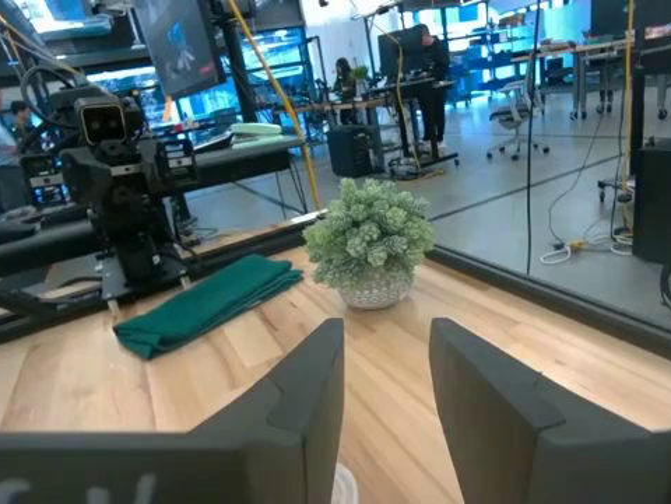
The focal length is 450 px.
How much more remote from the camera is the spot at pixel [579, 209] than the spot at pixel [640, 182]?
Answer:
0.90 m more distance.
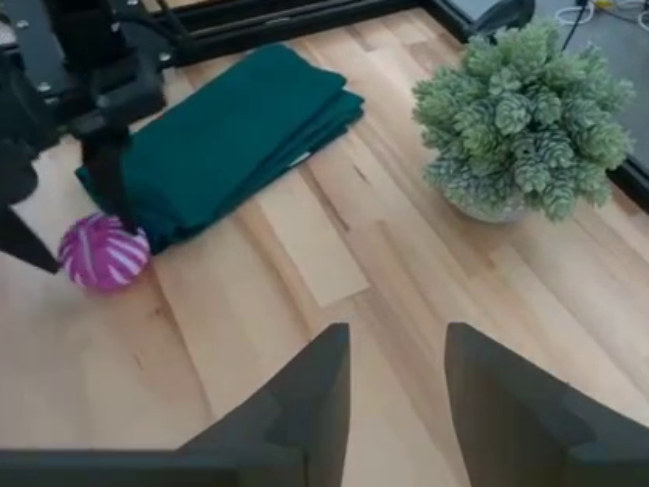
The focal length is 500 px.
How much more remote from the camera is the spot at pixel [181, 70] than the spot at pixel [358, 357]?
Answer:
0.18 m more distance.
